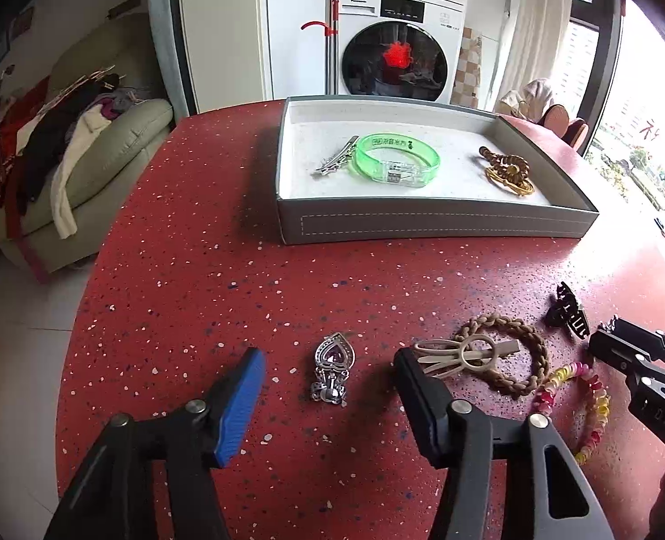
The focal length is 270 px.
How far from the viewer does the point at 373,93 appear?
106.5 cm

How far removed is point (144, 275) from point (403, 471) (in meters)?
0.193

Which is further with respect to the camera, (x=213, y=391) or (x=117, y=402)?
(x=117, y=402)

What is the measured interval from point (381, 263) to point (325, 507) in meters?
0.134

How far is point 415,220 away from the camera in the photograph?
0.529 feet

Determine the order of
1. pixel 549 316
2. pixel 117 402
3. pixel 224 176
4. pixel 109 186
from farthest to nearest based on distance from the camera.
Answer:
pixel 109 186 → pixel 224 176 → pixel 549 316 → pixel 117 402

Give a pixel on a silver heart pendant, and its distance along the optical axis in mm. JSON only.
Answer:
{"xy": [331, 373], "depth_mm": 109}

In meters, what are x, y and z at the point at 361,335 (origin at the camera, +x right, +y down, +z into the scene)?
(0.015, 0.033, 0.134)

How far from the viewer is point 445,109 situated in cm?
29.0

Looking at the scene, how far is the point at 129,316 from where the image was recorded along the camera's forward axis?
138 mm

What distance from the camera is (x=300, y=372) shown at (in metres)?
0.122

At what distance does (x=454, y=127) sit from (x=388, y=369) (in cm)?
33.4

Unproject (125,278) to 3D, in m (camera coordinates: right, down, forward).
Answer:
(-0.148, 0.004, 0.156)

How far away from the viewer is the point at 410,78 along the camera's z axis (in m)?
1.001

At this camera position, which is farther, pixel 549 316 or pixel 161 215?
pixel 161 215

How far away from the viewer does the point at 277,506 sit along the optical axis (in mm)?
82

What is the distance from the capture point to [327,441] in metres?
0.102

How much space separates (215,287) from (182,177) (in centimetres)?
15.4
